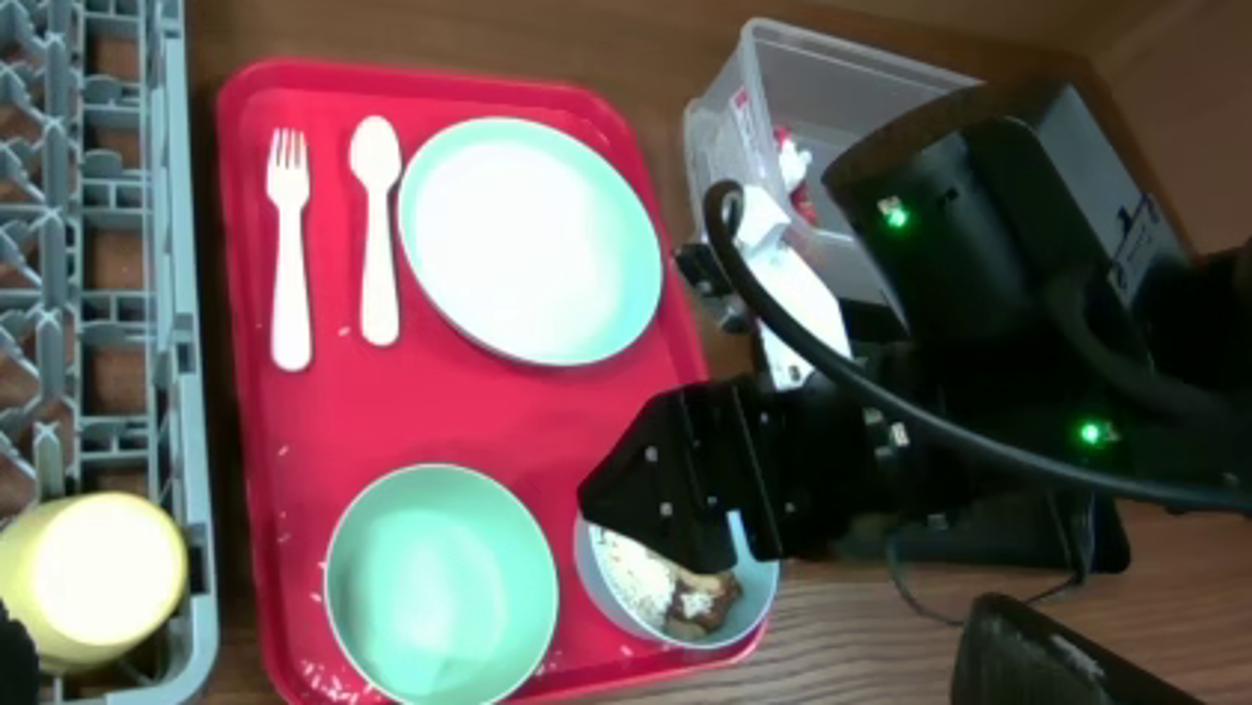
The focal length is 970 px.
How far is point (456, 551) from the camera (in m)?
0.521
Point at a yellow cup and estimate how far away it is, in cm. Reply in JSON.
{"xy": [87, 563], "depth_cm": 35.8}
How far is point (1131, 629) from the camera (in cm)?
68.2
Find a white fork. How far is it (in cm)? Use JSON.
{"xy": [292, 343], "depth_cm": 54.1}
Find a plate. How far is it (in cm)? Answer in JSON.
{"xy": [530, 239], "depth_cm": 64.0}
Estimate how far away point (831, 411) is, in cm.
33.7
